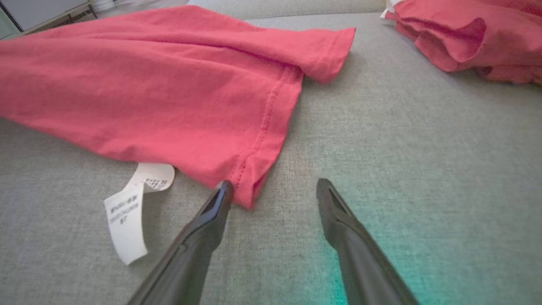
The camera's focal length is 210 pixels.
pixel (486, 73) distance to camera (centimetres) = 15
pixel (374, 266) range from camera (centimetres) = 6
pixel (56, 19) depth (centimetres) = 176
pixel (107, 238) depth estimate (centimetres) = 10
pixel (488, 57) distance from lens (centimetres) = 13
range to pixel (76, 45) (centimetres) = 13
